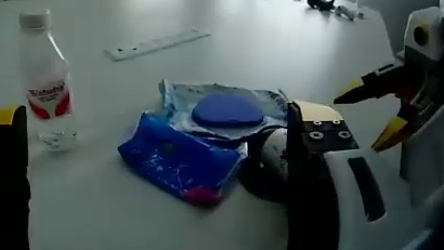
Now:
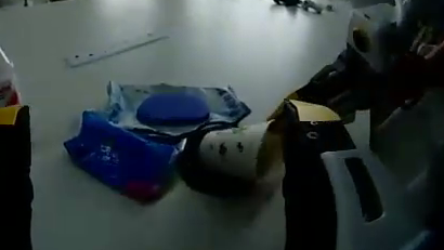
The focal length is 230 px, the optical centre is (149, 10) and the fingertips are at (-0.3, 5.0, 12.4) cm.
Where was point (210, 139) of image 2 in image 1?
[273, 144]
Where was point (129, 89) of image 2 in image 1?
[181, 88]
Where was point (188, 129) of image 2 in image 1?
[247, 132]
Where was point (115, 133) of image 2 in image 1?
[175, 137]
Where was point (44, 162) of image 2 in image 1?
[95, 167]
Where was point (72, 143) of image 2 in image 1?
[126, 147]
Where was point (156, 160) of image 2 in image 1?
[220, 166]
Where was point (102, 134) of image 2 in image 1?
[161, 138]
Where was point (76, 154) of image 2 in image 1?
[131, 158]
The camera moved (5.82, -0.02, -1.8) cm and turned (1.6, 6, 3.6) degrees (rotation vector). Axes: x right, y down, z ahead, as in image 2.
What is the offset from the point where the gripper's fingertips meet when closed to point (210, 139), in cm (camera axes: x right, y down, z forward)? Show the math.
Same point in image 1: (273, 144)
Lens distortion: too large to triangulate
Depth ≈ 23.2 cm
Right of the camera ≈ 7.1 cm
Down from the camera ≈ 15.1 cm
From the fingertips = (right, down, depth) − fingertips = (7.1, 15.1, 23.2) − (-0.3, 5.0, 12.4) = (7.4, 10.1, 10.8) cm
Between the fingers? no
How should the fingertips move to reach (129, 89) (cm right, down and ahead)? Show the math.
Same point in image 1: (181, 88)
Lens distortion: too large to triangulate
Depth ≈ 37.6 cm
Right of the camera ≈ -3.5 cm
Down from the camera ≈ 13.5 cm
From the fingertips = (right, down, depth) − fingertips = (-3.5, 13.5, 37.6) − (-0.3, 5.0, 12.4) = (-3.2, 8.5, 25.2) cm
Between the fingers? no
